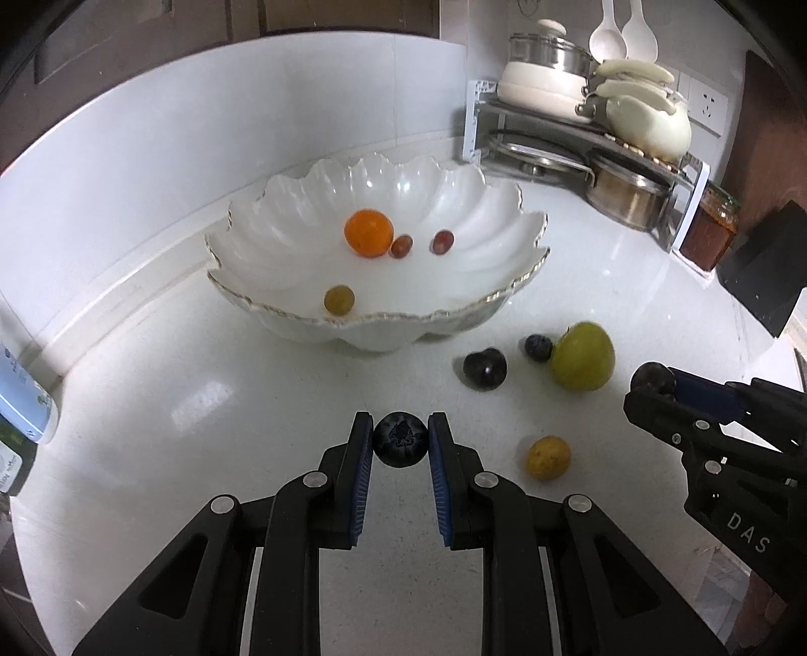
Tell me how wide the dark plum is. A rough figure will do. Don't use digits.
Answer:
three centimetres
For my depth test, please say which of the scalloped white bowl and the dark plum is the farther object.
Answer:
the scalloped white bowl
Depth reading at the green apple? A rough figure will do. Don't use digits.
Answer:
seventeen centimetres
